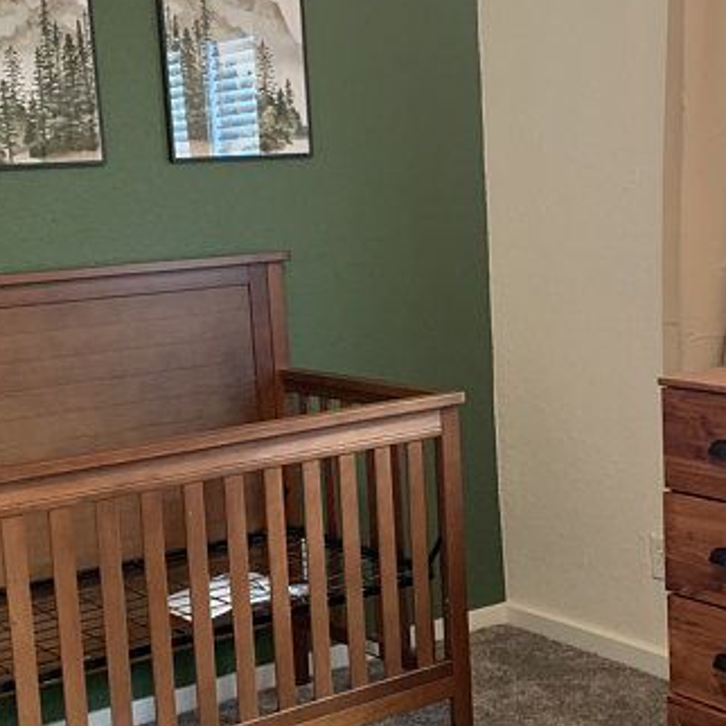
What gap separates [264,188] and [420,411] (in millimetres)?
900

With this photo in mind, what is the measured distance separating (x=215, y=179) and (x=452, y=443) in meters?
0.97

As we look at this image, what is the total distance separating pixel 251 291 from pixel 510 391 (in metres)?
0.88

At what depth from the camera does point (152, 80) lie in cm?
355

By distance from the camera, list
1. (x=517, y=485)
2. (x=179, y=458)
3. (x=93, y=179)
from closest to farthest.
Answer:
(x=179, y=458)
(x=93, y=179)
(x=517, y=485)

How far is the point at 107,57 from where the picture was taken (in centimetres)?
348

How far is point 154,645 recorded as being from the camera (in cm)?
283

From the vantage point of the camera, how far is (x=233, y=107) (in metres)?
3.68

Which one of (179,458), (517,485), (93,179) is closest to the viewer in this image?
(179,458)

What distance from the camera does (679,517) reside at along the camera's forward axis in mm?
3018

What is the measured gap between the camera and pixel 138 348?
3.52m

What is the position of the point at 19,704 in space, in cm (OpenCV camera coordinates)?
(-63, 62, 265)

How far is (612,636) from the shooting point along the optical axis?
3.91 metres

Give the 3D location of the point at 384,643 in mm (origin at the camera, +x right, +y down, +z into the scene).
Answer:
(47, 615, 3179)

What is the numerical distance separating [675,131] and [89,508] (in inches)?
63.8

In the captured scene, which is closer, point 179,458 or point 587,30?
point 179,458

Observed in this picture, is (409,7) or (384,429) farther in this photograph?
(409,7)

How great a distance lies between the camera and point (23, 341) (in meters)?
3.36

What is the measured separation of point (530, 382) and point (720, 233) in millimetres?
965

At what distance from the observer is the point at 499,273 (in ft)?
13.6

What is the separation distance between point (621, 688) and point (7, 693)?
1586 millimetres

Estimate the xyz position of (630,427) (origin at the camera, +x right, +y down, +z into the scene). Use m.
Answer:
(0.70, 0.17, 3.78)
